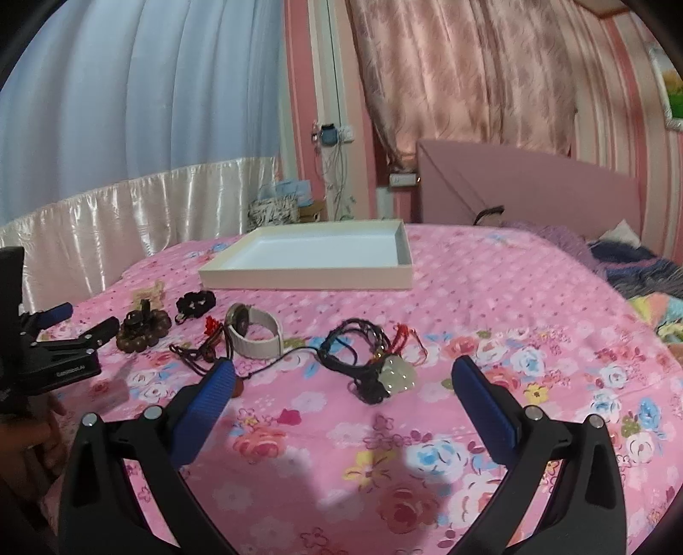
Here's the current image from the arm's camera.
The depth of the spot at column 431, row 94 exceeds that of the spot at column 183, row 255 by fifty-six centimetres.
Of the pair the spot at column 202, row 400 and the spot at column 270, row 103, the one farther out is the spot at column 270, row 103.
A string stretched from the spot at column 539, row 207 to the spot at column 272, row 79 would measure one hundred sixty-six centimetres.
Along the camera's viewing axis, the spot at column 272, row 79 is one hundred nine centimetres out.
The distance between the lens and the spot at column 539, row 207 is one hundred sixteen centimetres.
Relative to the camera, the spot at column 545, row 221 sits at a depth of one hundred eighteen centimetres.
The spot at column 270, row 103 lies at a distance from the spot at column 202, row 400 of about one hundred fifty centimetres.
